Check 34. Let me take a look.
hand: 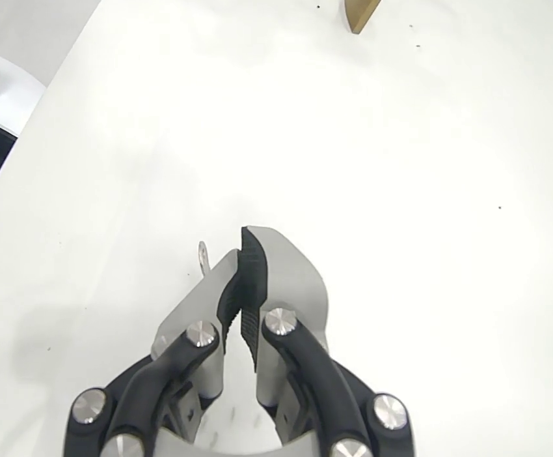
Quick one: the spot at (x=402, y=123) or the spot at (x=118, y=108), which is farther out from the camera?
The spot at (x=402, y=123).
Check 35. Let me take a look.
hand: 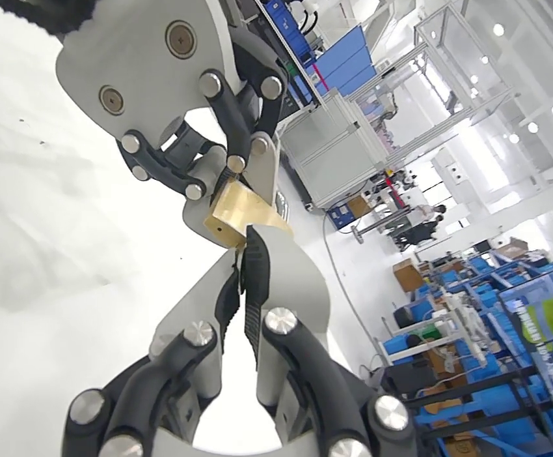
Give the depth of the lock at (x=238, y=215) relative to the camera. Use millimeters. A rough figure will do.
140 millimetres.
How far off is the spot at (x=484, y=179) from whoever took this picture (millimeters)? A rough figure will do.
6460 millimetres.
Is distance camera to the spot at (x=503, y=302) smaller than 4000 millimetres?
Yes.
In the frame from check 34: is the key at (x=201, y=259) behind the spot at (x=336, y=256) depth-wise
No.
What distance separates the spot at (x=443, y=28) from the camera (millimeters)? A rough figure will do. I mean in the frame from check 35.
3217 millimetres.
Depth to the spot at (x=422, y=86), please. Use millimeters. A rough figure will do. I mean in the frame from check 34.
288 millimetres.
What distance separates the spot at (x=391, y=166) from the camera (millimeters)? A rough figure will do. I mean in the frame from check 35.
3383 millimetres.
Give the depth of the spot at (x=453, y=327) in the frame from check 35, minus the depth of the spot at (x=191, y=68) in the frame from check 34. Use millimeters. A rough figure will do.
3028 millimetres.
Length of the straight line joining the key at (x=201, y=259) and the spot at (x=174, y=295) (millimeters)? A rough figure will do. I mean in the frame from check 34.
26 millimetres.
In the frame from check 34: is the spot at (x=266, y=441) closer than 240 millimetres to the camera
Yes.
